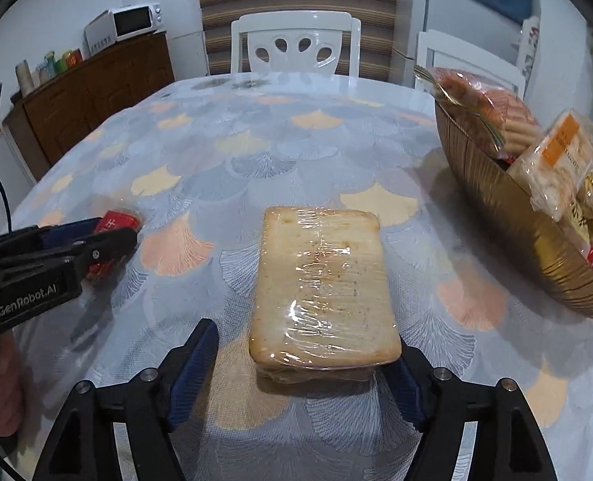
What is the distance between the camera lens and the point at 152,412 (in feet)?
0.165

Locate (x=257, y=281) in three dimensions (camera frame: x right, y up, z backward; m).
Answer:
(-0.016, -0.016, -0.098)

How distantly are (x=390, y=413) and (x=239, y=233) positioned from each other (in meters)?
0.132

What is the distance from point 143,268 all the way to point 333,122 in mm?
236

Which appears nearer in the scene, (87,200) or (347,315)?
(347,315)

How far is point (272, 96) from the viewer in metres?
0.338

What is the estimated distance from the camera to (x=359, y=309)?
8.8 cm

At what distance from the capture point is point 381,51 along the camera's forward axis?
1.205 metres

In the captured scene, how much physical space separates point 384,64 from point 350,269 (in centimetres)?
174.2

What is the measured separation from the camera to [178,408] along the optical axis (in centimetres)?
6.0

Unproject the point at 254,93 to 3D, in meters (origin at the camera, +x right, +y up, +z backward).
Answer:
(-0.070, 0.254, -0.376)

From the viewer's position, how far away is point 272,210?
0.396 feet

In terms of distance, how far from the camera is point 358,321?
8.5 cm

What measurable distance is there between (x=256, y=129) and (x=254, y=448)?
0.272m

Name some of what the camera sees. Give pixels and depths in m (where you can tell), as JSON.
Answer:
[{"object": "red packet", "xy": [116, 224]}, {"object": "microwave", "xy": [133, 19]}, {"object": "wooden sideboard", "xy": [98, 83]}, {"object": "gold ribbed bowl", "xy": [493, 212], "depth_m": 0.110}]

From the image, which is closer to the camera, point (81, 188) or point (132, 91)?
point (81, 188)

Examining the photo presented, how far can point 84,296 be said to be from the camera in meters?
0.124

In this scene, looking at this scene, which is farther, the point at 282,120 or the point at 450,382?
the point at 282,120
